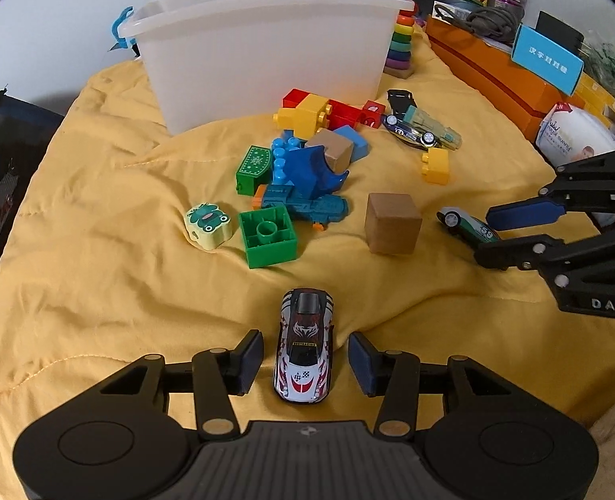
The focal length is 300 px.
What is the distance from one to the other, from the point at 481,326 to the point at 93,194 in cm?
30.8

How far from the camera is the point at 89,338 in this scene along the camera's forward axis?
136 mm

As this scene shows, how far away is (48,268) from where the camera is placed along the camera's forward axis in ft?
0.535

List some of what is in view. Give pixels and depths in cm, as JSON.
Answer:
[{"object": "brown wooden cube", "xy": [392, 223], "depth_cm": 16.5}, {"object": "yellow cloth", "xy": [106, 287], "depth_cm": 15.9}, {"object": "frog block", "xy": [208, 225], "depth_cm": 17.7}, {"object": "white plastic bin", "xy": [266, 55], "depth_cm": 21.7}, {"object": "yellow brick", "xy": [436, 167], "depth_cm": 21.8}, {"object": "green brick", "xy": [268, 237], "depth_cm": 16.6}]

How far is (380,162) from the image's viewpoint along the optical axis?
0.768 ft

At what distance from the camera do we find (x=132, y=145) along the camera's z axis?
246 mm

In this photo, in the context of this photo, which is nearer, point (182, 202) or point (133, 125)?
point (182, 202)

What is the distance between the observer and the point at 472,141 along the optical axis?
262 mm

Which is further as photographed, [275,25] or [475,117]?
[475,117]

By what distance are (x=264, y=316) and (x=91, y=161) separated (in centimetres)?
24.1

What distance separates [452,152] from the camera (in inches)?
9.80

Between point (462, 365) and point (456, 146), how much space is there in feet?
0.765

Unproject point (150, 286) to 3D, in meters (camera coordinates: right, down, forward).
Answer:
(-0.096, 0.021, 0.164)

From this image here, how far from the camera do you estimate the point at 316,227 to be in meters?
0.190

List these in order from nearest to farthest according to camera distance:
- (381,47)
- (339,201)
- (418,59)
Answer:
(339,201), (381,47), (418,59)

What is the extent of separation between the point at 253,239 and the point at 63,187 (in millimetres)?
216

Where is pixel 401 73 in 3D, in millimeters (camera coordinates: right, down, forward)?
(131, -253, 355)

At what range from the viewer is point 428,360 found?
5.52 inches
